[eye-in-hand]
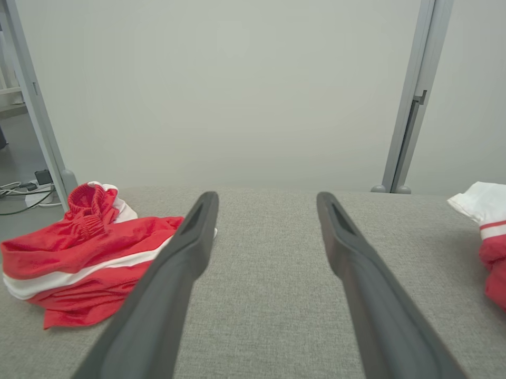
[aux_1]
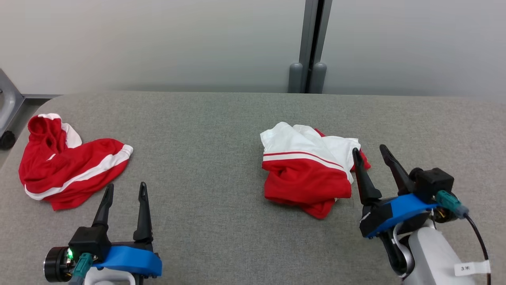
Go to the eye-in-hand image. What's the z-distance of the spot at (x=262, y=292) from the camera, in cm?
24.7 centimetres
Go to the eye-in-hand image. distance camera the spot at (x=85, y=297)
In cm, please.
23.0 centimetres
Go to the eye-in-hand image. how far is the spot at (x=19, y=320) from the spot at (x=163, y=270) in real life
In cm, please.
26.9 centimetres
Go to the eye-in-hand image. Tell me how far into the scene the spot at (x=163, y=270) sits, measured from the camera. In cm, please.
7.3 centimetres
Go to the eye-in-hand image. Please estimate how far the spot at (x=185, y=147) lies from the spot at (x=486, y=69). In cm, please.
78.1 centimetres
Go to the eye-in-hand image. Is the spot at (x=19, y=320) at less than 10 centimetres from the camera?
no
